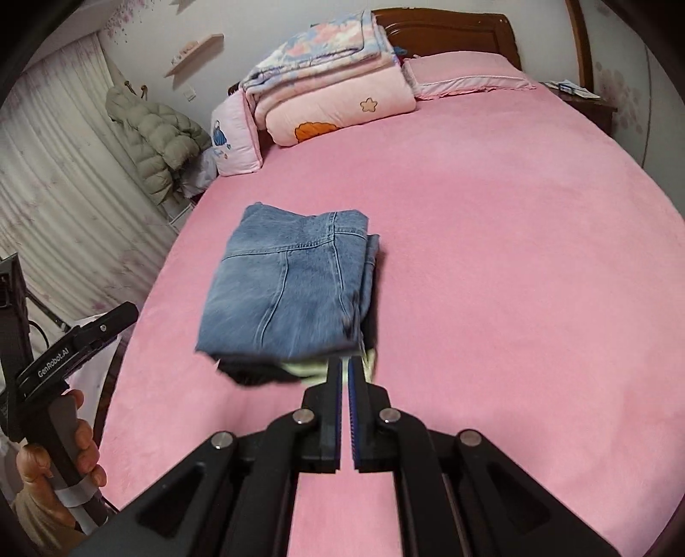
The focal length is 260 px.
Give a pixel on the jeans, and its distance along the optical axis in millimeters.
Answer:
[287,287], 406 millimeters

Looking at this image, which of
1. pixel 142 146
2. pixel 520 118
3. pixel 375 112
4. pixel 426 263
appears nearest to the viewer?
pixel 426 263

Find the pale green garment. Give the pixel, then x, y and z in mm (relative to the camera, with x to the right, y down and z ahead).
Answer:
[313,369], at (-44, 106, 360)

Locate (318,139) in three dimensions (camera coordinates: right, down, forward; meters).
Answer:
(-0.102, -0.629, 0.928)

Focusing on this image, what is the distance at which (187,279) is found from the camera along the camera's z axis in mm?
716

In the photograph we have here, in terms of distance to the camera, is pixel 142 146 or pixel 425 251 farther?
pixel 142 146

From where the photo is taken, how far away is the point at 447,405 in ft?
0.951

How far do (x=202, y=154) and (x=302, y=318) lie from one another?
169.4cm

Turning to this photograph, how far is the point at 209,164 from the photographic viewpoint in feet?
4.499

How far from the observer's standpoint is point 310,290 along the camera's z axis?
0.387 meters

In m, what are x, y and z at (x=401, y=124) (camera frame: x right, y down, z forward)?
(0.207, -0.610, 0.780)

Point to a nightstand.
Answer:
[587,104]

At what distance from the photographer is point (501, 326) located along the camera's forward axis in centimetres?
31.5

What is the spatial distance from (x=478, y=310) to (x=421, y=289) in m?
0.096

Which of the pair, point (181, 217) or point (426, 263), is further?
point (181, 217)

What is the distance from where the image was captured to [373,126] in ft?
2.757

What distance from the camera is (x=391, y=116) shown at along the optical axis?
855 mm

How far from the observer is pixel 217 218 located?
869 millimetres

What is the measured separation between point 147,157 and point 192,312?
1.273 meters

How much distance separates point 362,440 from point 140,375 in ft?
2.593
